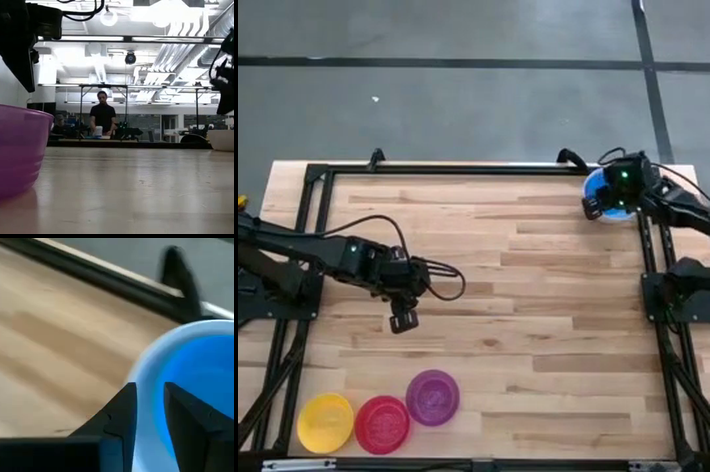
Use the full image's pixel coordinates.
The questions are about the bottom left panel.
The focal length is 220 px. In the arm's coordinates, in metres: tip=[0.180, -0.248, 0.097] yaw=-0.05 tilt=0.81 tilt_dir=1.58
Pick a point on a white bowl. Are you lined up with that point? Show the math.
White bowl: pixel (144, 366)
Where the gripper would land, going straight down: (151, 413)
Offset right in the picture ≈ -0.004 m
Offset up in the picture ≈ 0.034 m
Picture right, in the arm's axes = (cos(yaw), sin(yaw)) = (cos(-0.05), sin(-0.05)) = (0.999, -0.050)
Picture up, in the arm's axes = (-sin(yaw), cos(yaw)) = (0.050, 0.999)
Move = offset right * picture right + offset up * picture up = -0.004 * (0.999, -0.050) + 0.034 * (0.050, 0.999) = (-0.002, 0.034) m
New position = tip + move = (0.180, -0.248) + (-0.002, 0.034) = (0.178, -0.214) m
Length of the move = sqrt((-0.002)^2 + 0.034^2) = 0.034 m
Lined up (within 0.02 m)? 0.034 >= 0.02, so no
